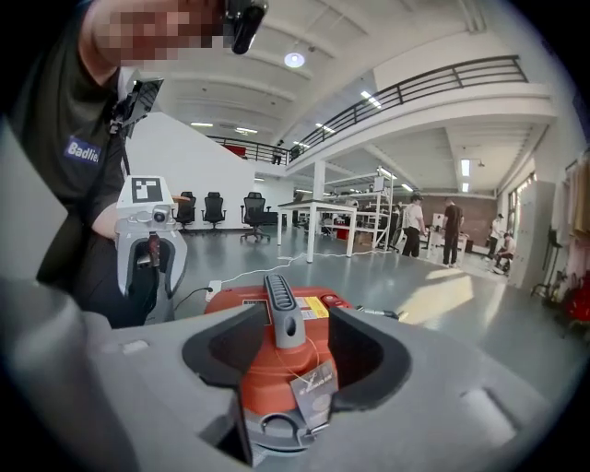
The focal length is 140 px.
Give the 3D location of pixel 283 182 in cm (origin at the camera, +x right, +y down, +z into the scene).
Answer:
(-61.2, -263.5, 654.7)

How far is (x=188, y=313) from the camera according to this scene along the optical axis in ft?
1.986

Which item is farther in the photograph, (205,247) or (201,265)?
(205,247)

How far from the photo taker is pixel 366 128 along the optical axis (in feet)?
7.704

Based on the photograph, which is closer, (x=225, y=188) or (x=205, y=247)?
(x=205, y=247)

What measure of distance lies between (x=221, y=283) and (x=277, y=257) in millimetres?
854

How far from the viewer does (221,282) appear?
1.014 m

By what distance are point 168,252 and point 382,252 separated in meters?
2.782

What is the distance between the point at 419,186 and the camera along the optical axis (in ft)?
16.250

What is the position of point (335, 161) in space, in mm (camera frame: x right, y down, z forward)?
(1328, -2524, 4330)

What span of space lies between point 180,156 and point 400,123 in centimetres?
500.3

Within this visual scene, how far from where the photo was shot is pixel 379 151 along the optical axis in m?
3.087

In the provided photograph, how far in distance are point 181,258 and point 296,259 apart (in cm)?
159.9

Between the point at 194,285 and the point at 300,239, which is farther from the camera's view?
the point at 300,239

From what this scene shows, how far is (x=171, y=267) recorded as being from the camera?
15.6cm

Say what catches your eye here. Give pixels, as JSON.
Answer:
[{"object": "handle", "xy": [280, 303]}]

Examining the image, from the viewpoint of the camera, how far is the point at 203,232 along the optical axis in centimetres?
342.6

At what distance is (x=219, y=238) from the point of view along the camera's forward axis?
2.843 metres
